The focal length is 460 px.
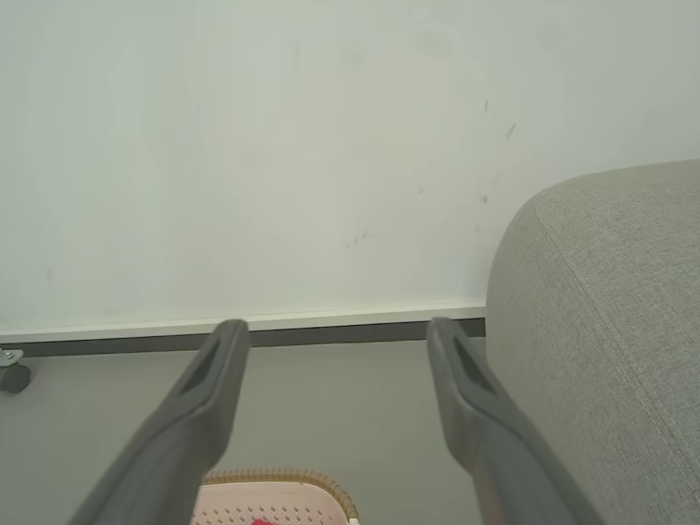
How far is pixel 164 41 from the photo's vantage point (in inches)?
24.00

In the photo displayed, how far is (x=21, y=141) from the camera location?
69.0 centimetres

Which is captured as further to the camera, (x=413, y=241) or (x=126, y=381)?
(x=126, y=381)

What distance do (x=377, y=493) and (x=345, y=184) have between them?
43.8 cm

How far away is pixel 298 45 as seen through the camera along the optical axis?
0.60 m

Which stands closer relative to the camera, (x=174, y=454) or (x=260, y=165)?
(x=174, y=454)

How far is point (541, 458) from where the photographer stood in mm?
67

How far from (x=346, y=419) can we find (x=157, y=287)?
41.4 cm

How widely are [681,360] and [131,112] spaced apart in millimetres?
702

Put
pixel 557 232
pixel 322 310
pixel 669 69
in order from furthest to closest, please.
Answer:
pixel 322 310 > pixel 669 69 > pixel 557 232

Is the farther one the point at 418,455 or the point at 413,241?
the point at 413,241

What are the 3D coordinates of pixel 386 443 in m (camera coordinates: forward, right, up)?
(0.618, 0.054, -0.263)

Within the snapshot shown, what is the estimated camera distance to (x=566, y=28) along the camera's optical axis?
55.5cm

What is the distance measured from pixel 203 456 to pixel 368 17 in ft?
1.96

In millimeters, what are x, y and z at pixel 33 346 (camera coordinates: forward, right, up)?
(881, -646, -170)

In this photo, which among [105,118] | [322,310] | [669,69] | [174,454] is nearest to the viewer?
[174,454]

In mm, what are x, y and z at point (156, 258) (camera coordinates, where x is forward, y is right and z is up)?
(767, -330, 6)

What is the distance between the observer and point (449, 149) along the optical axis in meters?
0.64

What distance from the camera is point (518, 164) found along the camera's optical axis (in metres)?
0.63

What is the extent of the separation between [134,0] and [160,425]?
0.67 metres

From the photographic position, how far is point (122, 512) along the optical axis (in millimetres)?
61

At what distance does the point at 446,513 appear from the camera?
1.689 feet

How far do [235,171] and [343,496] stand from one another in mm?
483
